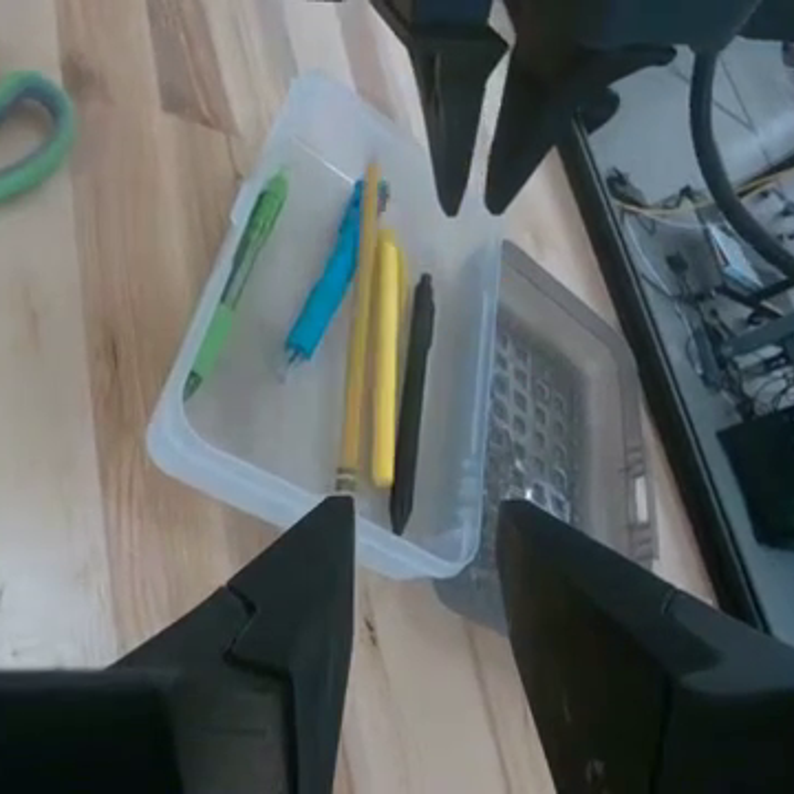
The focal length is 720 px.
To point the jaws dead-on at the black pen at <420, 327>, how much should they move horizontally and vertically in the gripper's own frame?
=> The gripper should go 0.7 inches right and 1.4 inches down.
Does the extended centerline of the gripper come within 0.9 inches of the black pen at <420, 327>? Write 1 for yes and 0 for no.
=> 0
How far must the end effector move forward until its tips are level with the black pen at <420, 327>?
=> Estimated 9.8 inches.
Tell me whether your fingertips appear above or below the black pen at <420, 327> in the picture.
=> In the picture, the fingertips are below the black pen at <420, 327>.
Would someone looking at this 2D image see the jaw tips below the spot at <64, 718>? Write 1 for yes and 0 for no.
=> 0.
